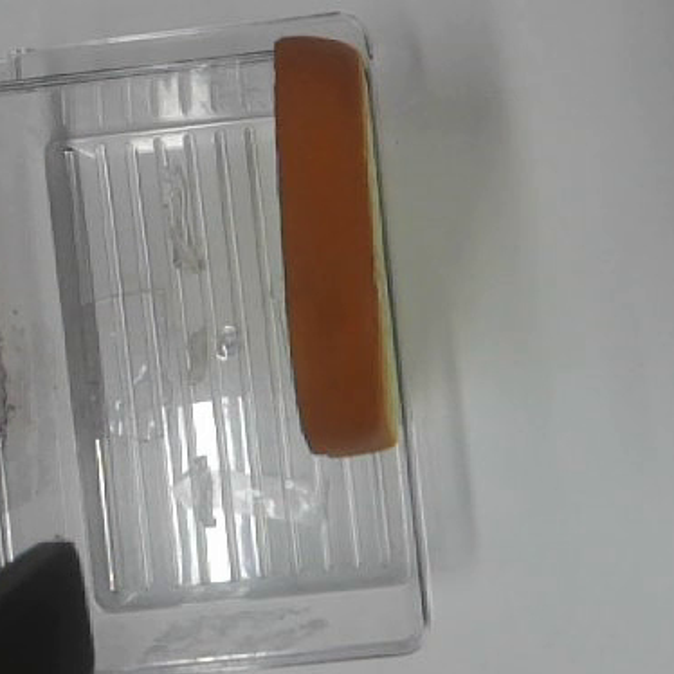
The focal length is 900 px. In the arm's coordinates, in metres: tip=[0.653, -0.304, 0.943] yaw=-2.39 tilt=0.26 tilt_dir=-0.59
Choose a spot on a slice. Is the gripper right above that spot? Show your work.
Slice: pixel (330, 204)
Where the gripper would land: (435, 383)
Error right in the image ~ -0.022 m
Error up in the image ~ 0.056 m
Image right, in the arm's axes = (cos(yaw), sin(yaw)) = (cos(-2.39), sin(-2.39)) = (-0.731, -0.683)
Image up, in the arm's axes = (-sin(yaw), cos(yaw)) = (0.683, -0.731)
Move = error right * image right + error up * image up = -0.022 * (-0.731, -0.683) + 0.056 * (0.683, -0.731) = (0.054, -0.026) m
Target = tip + move = (0.653, -0.304) + (0.054, -0.026) = (0.707, -0.330) m
Distance to move = sqrt(0.054**2 + (-0.026)**2) = 0.060 m
Lined up (within 0.02 m)? 0.060 >= 0.02, so no
